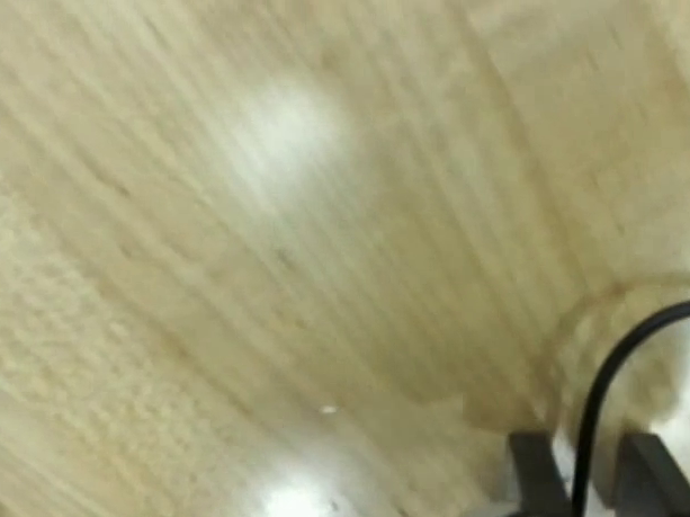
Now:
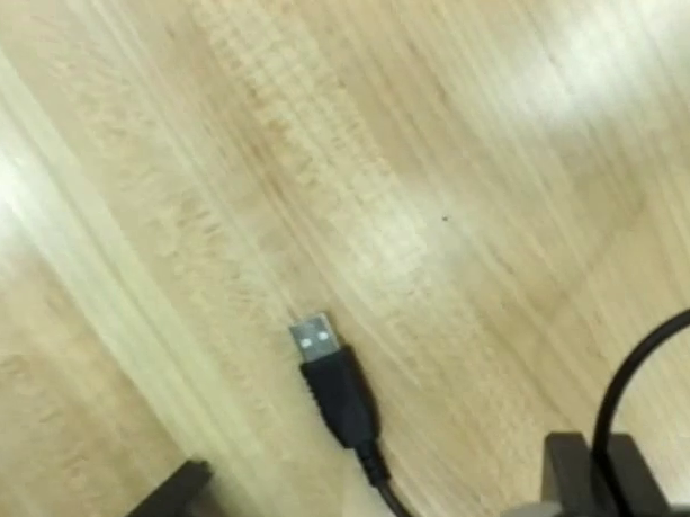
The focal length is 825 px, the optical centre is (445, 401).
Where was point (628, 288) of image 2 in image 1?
[328, 209]
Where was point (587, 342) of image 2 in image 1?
[274, 301]
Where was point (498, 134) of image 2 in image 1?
out of view
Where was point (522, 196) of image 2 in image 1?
[114, 57]
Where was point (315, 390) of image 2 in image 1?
out of view
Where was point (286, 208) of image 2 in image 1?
out of view
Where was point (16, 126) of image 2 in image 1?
out of view
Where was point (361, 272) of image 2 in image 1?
out of view
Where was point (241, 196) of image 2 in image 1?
out of view
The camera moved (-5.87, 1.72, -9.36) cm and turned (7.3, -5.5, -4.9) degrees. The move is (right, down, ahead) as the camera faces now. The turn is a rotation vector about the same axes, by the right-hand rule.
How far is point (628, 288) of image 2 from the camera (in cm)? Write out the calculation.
Same point in image 1: (328, 209)
Lens distortion: small
With the camera's turn undone = (328, 209) rotated by (-7.3, 5.5, 4.9) degrees = (421, 313)
Parallax in x = 421 - 628 = -207 px
Pixels from centre = 421 - 445 = -24 px
Depth = (focal length * move right - pixels from centre * move ahead) / parallax = (825 * (-5.87) - (-24) * (-9.36)) / (-207) = (-4842.75 - 224.64) / (-207) = -5067.39 / (-207) = 24.5 cm
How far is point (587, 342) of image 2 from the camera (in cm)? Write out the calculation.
Same point in image 1: (274, 301)
Lens distortion: small
With the camera's turn undone = (274, 301) rotated by (-7.3, 5.5, 4.9) degrees = (361, 397)
Parallax in x = 361 - 587 = -226 px
Pixels from centre = 361 - 445 = -84 px
Depth = (focal length * move right - pixels from centre * move ahead) / parallax = (825 * (-5.87) - (-84) * (-9.36)) / (-226) = (-4842.75 - 786.24) / (-226) = -5628.99 / (-226) = 24.9 cm
